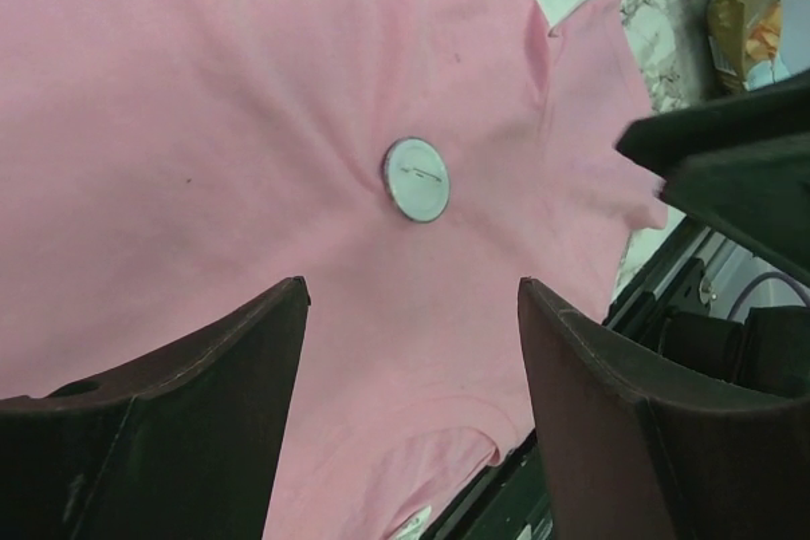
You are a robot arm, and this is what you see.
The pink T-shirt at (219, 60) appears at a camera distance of 0.197 meters.
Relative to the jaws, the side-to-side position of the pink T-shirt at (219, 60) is 0.074 meters left.
